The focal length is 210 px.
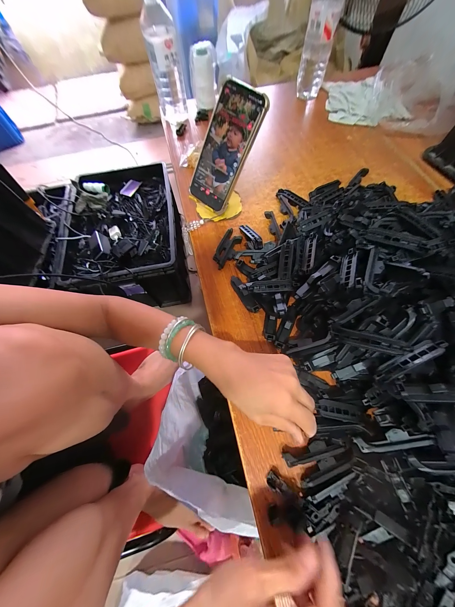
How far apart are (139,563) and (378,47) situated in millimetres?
1572

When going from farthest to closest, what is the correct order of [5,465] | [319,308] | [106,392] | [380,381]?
[319,308] → [106,392] → [380,381] → [5,465]

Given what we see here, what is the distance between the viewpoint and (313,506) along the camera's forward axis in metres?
0.216

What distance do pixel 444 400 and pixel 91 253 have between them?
100.8cm

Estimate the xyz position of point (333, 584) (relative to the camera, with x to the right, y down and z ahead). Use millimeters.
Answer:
(77, 203, 151)

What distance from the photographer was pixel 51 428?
0.564 ft

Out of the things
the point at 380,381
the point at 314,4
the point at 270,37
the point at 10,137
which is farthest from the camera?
the point at 10,137

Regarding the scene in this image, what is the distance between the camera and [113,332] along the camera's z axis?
0.903ft

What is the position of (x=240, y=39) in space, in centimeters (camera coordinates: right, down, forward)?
(5.6, -113.1, 89.7)

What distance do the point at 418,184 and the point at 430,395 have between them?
459 millimetres

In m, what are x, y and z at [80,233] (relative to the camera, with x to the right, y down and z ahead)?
(-0.593, -0.284, 0.846)

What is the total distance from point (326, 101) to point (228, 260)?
1.998ft

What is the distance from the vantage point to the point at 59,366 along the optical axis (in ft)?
0.539

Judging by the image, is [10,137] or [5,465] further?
[10,137]

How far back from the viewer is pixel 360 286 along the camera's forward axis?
0.800ft

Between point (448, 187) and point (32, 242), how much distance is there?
3.859 feet

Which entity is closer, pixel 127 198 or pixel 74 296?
pixel 74 296

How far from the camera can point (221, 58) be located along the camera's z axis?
3.100 ft

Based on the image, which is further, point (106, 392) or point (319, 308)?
point (319, 308)

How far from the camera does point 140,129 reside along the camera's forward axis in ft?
5.598

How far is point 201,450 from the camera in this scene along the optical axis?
1.663ft

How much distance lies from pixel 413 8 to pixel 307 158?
1.711 feet

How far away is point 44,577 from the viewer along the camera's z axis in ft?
0.470
